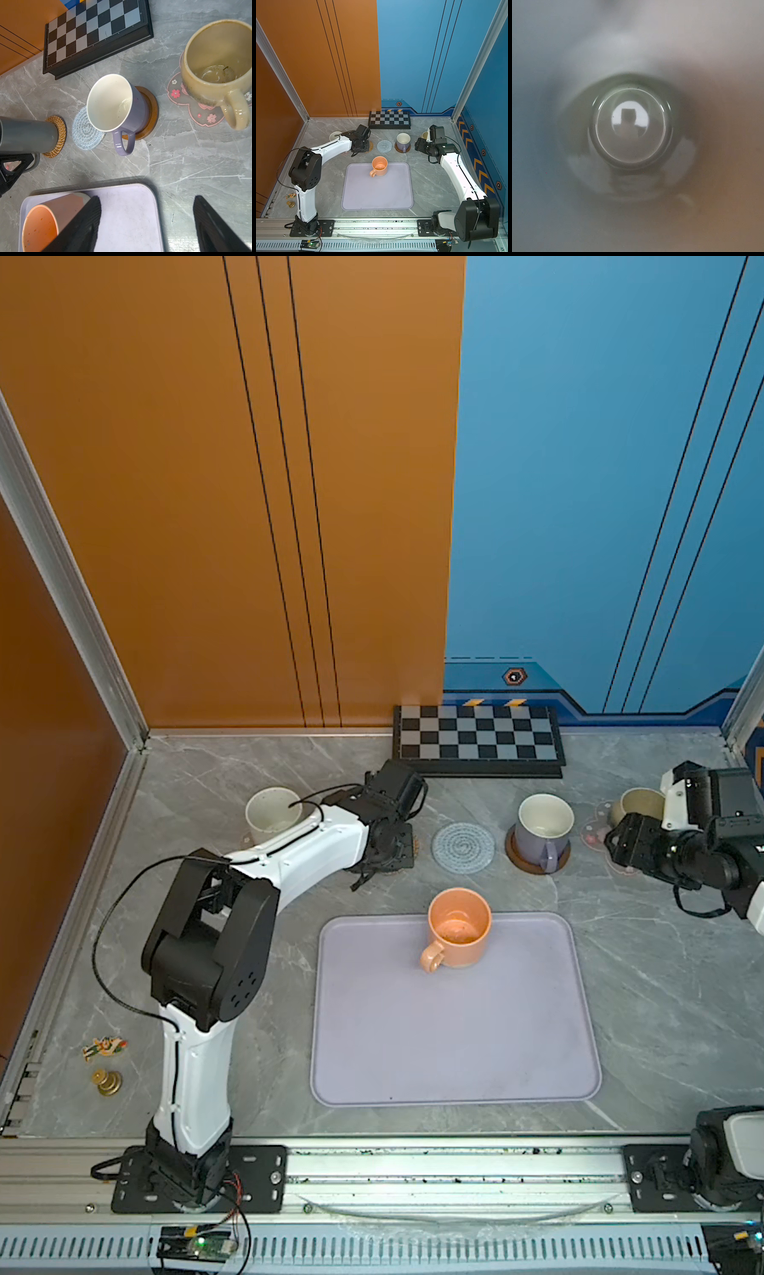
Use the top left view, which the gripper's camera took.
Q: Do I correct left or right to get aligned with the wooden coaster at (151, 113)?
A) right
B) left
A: A
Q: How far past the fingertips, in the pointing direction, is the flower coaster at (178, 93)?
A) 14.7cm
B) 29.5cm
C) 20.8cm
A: C
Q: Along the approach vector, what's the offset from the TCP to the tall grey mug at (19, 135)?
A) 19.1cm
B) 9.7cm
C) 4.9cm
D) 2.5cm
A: A
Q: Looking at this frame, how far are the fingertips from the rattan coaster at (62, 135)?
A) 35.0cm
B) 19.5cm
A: A
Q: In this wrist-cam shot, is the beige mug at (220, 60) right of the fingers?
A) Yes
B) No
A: A
